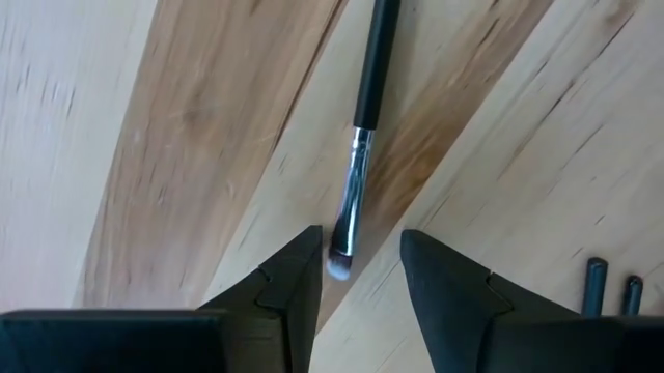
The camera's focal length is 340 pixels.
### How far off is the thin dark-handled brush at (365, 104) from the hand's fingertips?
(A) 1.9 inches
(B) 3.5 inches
A

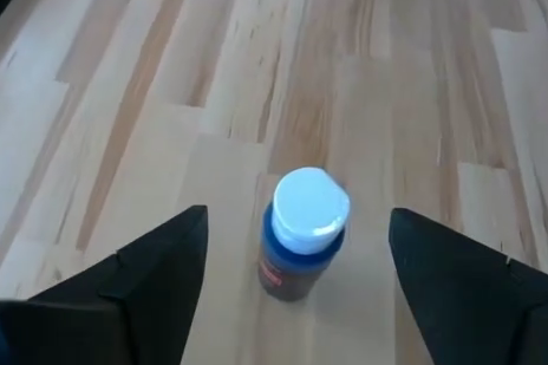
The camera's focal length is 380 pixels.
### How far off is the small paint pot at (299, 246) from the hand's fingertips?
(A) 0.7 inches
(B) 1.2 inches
B

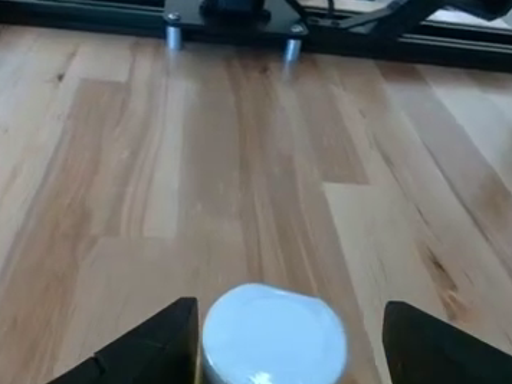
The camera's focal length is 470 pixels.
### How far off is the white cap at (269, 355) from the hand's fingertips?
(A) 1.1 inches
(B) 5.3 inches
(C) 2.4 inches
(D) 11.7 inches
A

